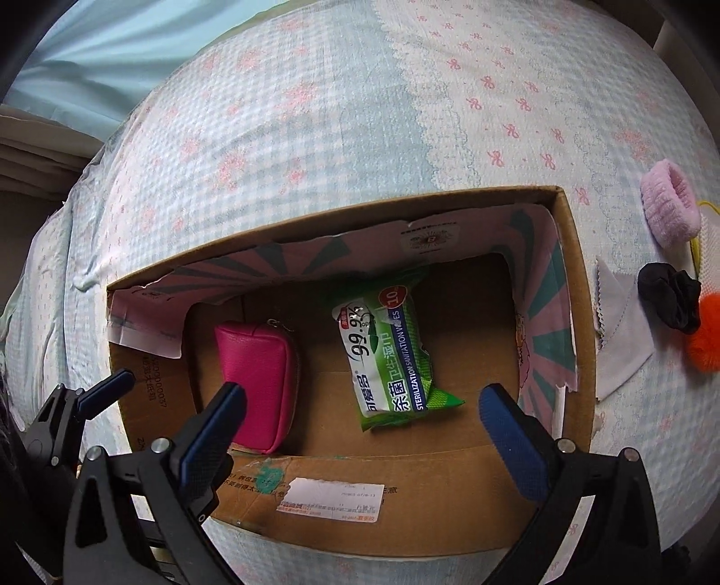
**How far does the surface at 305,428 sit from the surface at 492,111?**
The real-world distance between the surface at 492,111 and the surface at 305,428 is approximately 316 millimetres.

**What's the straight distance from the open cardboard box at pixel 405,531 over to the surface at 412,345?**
The distance separating the open cardboard box at pixel 405,531 and the surface at 412,345 is roughly 107 millimetres.

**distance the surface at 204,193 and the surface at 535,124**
Going straight from the surface at 204,193 to the surface at 535,124 covers 340 millimetres.

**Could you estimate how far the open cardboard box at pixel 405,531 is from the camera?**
Relative to the camera, the open cardboard box at pixel 405,531 sits at a depth of 109 millimetres.

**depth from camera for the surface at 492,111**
From where the picture was taken, the surface at 492,111 is about 173 millimetres away.

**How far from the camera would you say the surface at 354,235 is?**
The camera sees the surface at 354,235 at a depth of 118 millimetres.

